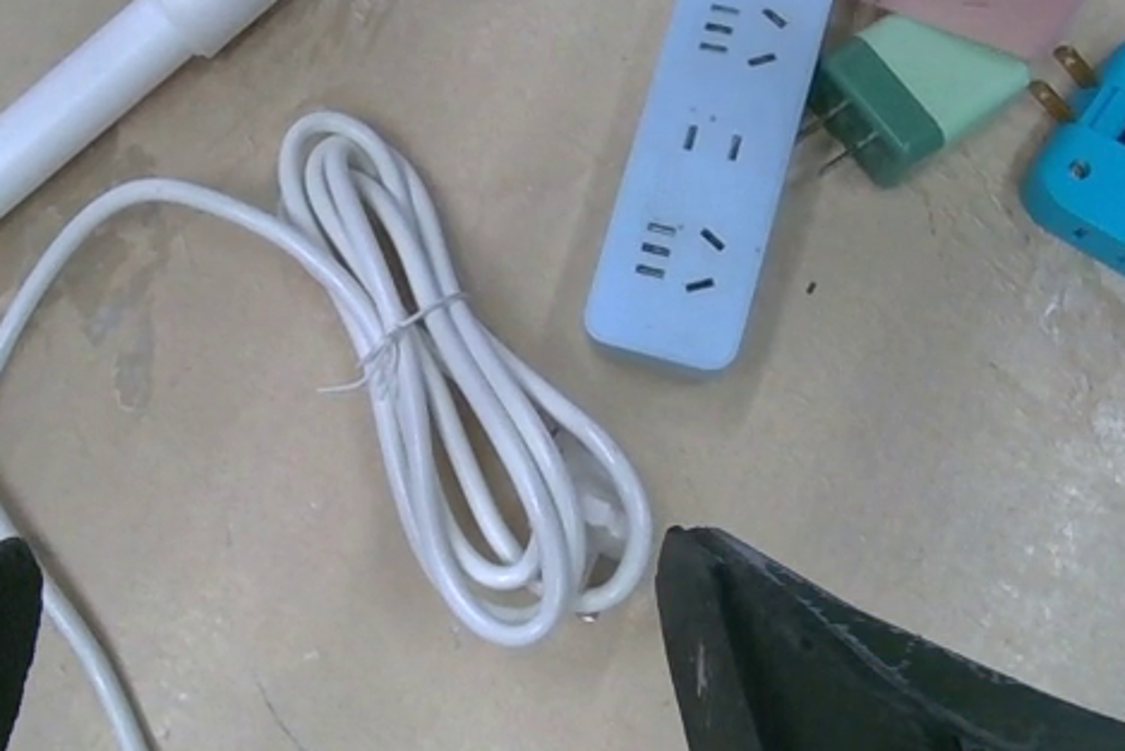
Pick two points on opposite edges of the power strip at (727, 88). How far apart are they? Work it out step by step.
Real size: about 4.4 cm
Edge pixels: (654, 69), (803, 109)
Apparent size = sqrt((803 - 654)^2 + (109 - 69)^2) = 154 px
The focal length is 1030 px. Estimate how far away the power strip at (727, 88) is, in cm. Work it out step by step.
Distance from the camera = focal length * real size / apparent size = 1030 * 4.4 / 154 = 29.4 cm
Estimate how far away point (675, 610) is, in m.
0.140
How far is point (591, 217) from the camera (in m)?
0.325
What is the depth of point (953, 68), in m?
0.289
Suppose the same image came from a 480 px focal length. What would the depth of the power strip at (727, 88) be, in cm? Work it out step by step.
Distance from the camera = focal length * real size / apparent size = 480 * 4.4 / 154 = 13.7 cm
